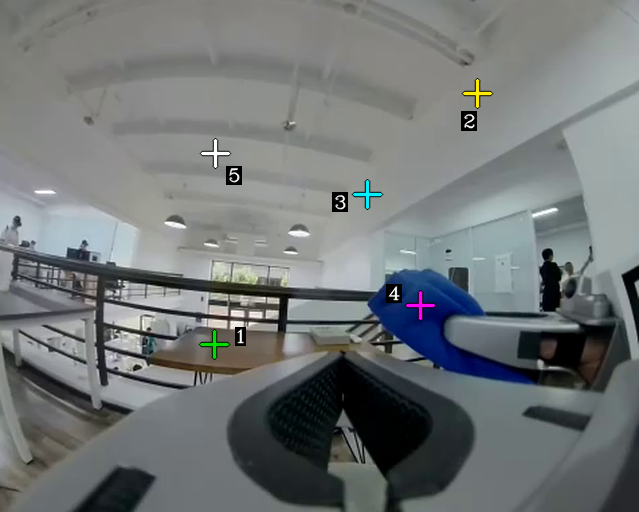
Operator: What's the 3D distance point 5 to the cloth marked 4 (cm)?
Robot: Estimated: 463cm.
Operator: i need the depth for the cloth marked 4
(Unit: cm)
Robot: Approximately 15cm.
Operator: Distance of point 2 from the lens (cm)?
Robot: The depth is 136cm.
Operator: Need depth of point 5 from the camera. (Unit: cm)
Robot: Approximately 365cm.
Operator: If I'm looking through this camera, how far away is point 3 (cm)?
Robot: 378cm or so.
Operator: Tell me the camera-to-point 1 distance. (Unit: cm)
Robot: Close to 85cm.
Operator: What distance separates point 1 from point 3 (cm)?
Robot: About 363cm apart.
